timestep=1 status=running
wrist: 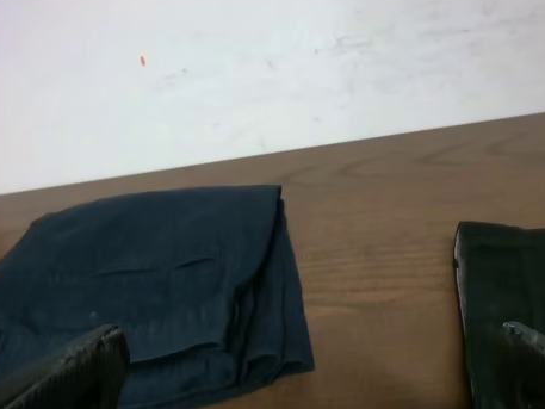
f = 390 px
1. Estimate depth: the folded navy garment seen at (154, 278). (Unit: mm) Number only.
316
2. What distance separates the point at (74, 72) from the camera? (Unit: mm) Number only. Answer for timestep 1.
558
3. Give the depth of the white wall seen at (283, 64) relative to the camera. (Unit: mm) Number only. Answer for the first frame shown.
540
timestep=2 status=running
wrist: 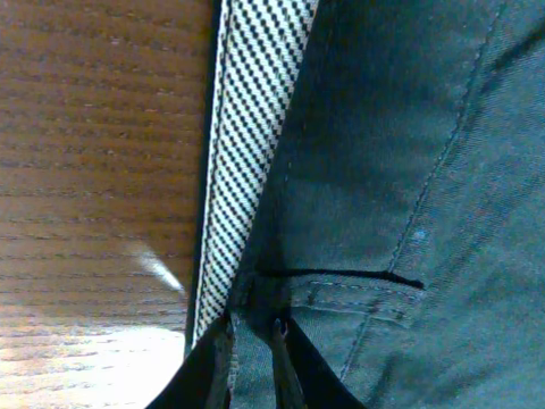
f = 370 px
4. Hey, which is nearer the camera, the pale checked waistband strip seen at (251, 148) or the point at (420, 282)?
pale checked waistband strip seen at (251, 148)
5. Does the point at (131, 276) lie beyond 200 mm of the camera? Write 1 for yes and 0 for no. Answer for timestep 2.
0
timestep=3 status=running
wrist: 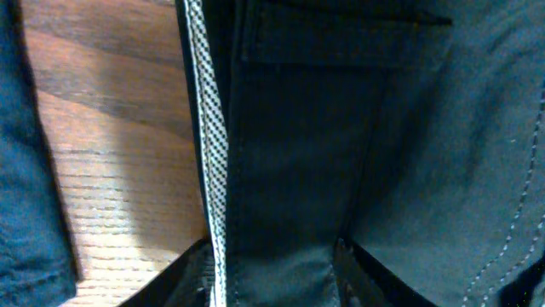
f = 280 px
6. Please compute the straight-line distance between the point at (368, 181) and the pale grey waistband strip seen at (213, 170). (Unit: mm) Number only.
56
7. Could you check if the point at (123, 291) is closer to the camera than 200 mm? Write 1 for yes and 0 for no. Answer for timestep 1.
0
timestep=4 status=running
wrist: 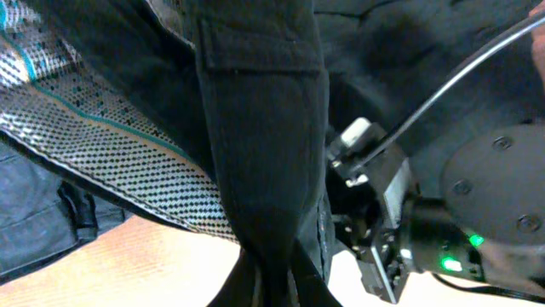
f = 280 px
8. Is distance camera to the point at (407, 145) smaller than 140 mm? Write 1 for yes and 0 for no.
0
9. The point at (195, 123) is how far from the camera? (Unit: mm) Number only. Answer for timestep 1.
589
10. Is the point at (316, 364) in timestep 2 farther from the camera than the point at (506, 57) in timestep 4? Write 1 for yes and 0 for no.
0
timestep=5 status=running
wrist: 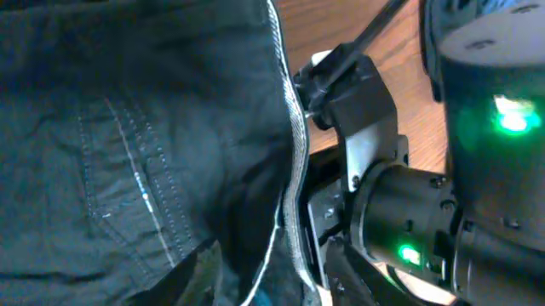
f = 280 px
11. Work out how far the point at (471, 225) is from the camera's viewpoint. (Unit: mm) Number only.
114
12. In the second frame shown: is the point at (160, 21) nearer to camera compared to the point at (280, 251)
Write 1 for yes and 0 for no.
1
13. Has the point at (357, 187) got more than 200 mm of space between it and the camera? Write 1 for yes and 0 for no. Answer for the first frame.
1
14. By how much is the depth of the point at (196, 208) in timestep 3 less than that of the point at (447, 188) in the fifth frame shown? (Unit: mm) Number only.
38
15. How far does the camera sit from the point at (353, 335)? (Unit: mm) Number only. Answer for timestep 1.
289
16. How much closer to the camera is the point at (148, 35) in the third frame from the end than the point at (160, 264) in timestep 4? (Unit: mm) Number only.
236
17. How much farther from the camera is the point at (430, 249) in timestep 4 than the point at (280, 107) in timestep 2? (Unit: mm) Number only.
112
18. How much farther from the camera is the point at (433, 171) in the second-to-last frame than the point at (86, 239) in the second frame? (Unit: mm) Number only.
241
